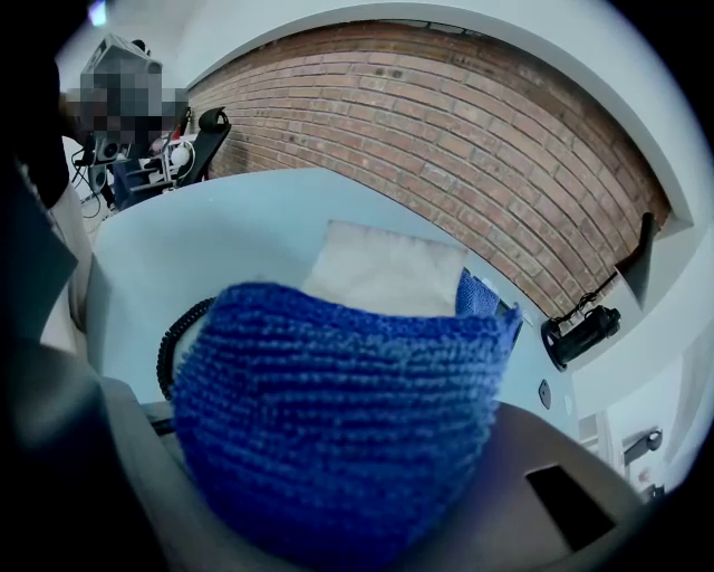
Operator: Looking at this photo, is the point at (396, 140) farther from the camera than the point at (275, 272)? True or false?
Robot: True.
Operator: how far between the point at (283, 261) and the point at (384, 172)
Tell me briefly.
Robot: Approximately 54.5 cm.
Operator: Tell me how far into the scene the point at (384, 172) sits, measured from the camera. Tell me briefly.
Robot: It's roughly 55.6 cm from the lens.
